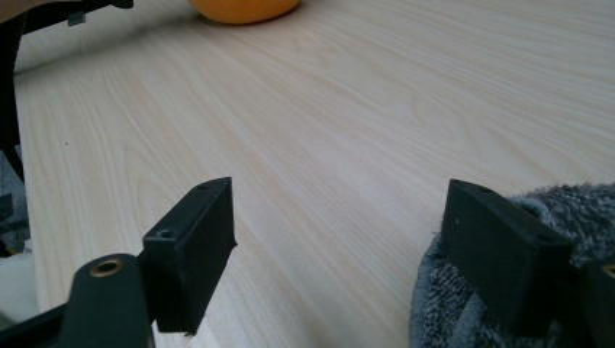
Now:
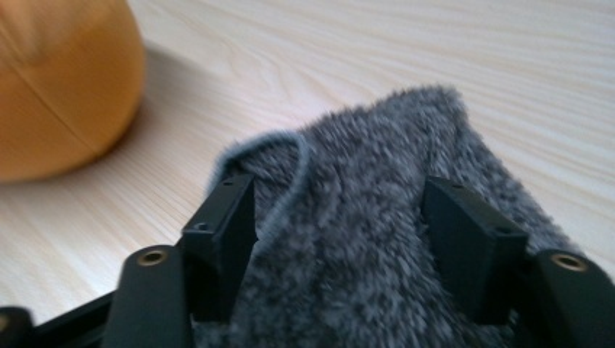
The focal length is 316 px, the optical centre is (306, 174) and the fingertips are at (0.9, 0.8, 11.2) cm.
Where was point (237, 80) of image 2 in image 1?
[419, 125]
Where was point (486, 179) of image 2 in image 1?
out of view
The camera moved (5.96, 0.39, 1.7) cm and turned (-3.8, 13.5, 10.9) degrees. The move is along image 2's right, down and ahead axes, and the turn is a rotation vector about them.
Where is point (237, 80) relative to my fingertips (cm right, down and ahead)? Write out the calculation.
In image 1: (419, 125)
Lens distortion: small
With the camera's turn undone = (419, 125) rotated by (3.8, -13.5, -10.9) degrees = (329, 93)
Shift in x = 329 - 237 = 92 px
Pixels from centre = 329 - 306 = 23 px
Depth = (focal length · move right - pixels from centre · move ahead) / shift = (316 · 5.96 - 23 · 1.7) / 92 = (1883.36 - 39.1) / 92 = 1844.26 / 92 = 20.0 cm
Right of the camera = (x - centre x) · depth / focal length = (237 - 306) · 20.0 / 316 = -4.4 cm
Down from the camera = (y - centre y) · depth / focal length = (80 - 174) · 20.0 / 316 = -5.9 cm
From the fingertips = (right, down, depth) - fingertips = (-4.4, -5.9, 20.0) - (0.9, 0.8, 11.2) = (-5.3, -6.7, 8.8) cm
Between the fingers? no
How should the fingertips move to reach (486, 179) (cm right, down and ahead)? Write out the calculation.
In image 1: out of view, so can't triangulate
Estimated depth ≈ 11.0 cm
Right of the camera = (x - centre x) · depth / focal length = (486 - 306) · 11.0 / 316 = 6.3 cm
Down from the camera = (y - centre y) · depth / focal length = (179 - 174) · 11.0 / 316 = 0.2 cm
From the fingertips = (right, down, depth) - fingertips = (6.3, 0.2, 11.0) - (0.9, 0.8, 11.2) = (5.4, -0.6, -0.2) cm
Between the fingers? no
